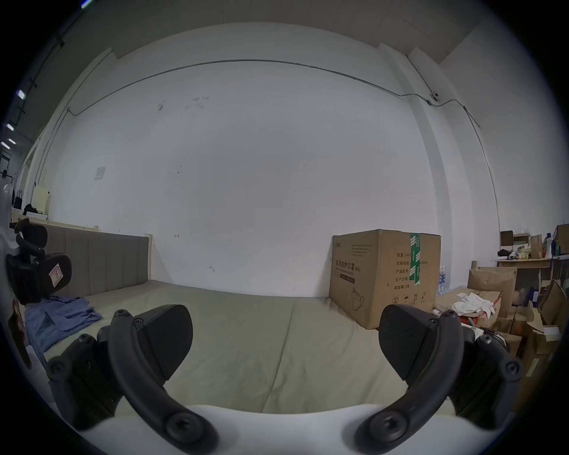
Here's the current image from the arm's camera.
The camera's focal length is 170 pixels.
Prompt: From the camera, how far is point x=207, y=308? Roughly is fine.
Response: Roughly 0.8m from the viewpoint.

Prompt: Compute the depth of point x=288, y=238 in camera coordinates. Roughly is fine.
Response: It's 1.3m away.

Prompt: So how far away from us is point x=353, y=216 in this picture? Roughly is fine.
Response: I'd estimate 1.3m.

